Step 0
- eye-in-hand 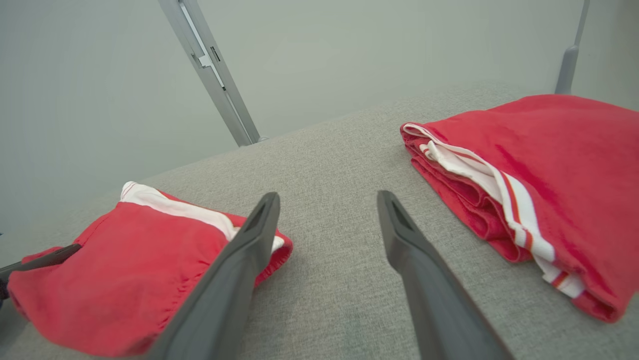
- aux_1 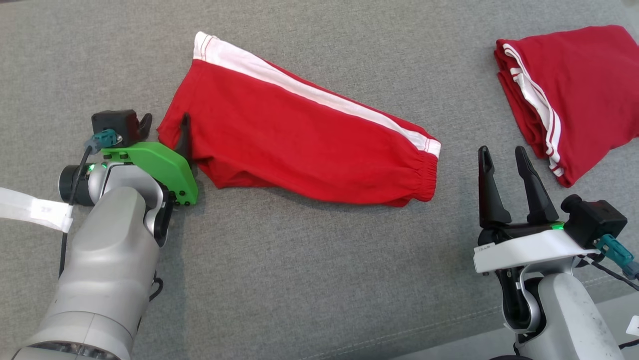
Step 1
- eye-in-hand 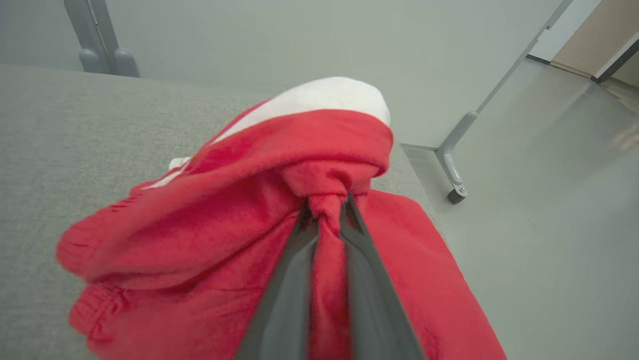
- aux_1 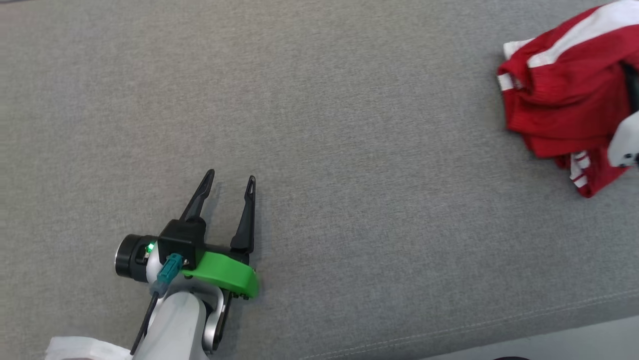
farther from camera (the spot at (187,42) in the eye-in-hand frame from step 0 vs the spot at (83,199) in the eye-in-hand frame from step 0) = spot at (83,199) in the eye-in-hand frame from step 0
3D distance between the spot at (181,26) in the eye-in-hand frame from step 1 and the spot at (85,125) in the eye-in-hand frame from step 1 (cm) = 40
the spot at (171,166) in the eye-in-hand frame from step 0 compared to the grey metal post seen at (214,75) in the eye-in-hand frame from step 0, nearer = grey metal post seen at (214,75) in the eye-in-hand frame from step 0
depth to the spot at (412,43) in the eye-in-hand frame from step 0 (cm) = 63
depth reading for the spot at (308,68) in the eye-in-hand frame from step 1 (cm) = 61
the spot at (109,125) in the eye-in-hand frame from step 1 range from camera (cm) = 22
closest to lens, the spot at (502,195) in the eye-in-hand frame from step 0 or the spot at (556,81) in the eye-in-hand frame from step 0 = spot at (502,195) in the eye-in-hand frame from step 0
